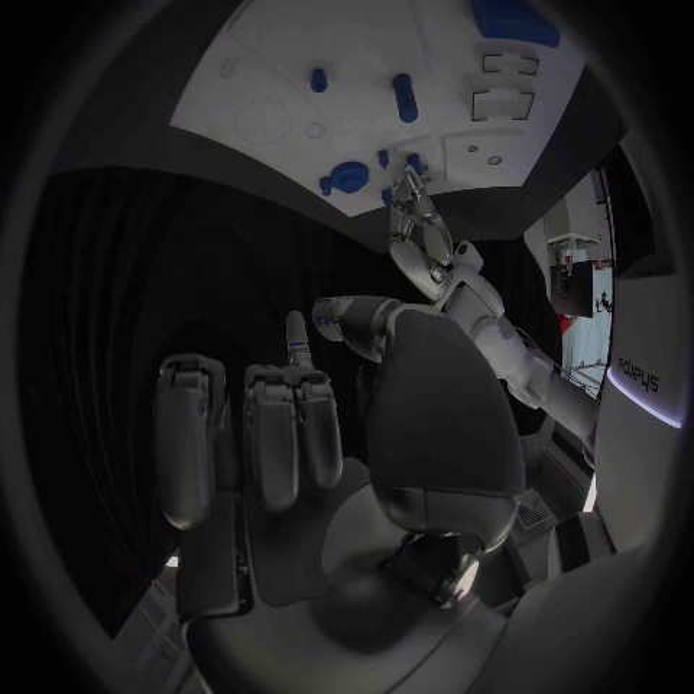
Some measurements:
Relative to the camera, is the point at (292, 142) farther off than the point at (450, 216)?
no
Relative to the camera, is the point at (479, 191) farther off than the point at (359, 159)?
yes
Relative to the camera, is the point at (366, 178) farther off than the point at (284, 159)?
yes
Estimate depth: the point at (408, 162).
approximately 21.8 centimeters
